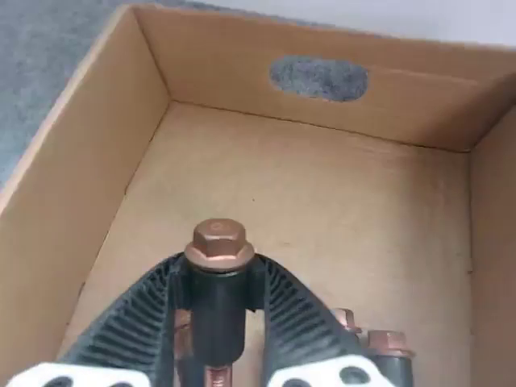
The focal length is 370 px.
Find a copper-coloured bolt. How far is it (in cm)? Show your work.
Position in the image: (388, 343)
Edge pixels: (368, 341), (406, 344)
Apparent span = √((406 - 368)² + (344 - 341)²) = 38 px
Real span ≈ 1.6 cm
Depth = focal length · real span / apparent span = 370 · 1.6 / 38 = 15.6 cm
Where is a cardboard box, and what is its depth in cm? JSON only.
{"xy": [379, 195], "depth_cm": 21.7}
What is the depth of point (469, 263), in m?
0.195
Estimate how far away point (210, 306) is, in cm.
11.1
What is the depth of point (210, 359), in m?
0.119
